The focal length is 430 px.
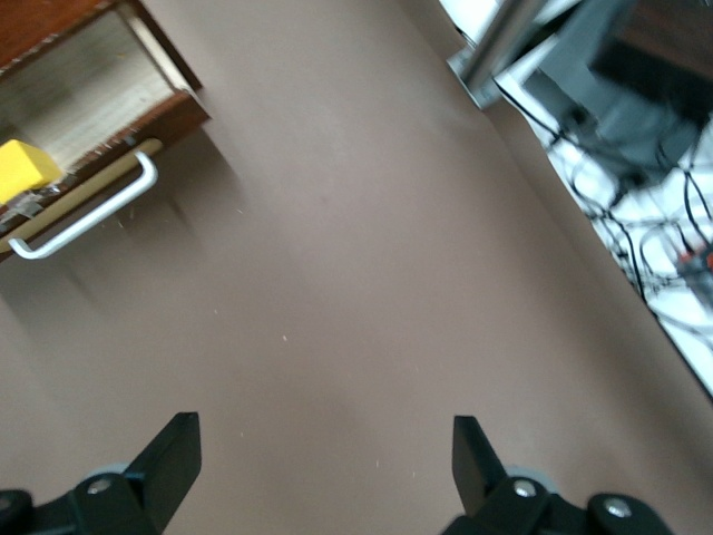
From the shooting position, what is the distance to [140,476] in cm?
11.3

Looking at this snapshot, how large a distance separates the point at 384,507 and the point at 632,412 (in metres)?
0.382

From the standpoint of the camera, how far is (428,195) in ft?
2.007

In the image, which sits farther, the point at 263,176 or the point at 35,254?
the point at 263,176

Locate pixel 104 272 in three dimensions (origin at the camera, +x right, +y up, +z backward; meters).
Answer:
(-0.355, -0.005, -0.596)

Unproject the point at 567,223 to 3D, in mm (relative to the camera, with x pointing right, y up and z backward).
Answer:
(300, 66, -618)

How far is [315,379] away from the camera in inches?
23.81

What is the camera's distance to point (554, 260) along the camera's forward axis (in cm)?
61.7

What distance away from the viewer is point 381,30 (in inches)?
24.09

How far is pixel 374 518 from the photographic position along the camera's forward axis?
0.607m

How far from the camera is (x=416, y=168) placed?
61.2 cm

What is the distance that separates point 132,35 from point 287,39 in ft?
0.692

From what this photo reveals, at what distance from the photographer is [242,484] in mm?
601

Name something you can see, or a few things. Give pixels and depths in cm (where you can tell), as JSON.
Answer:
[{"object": "handle", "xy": [84, 219]}, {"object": "yellow block", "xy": [25, 166], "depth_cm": 42.5}]

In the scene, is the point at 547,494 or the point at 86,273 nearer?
the point at 547,494

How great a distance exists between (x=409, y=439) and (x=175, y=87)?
53.3cm

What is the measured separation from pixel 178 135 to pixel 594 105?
53.9cm

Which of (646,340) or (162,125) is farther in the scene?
(646,340)
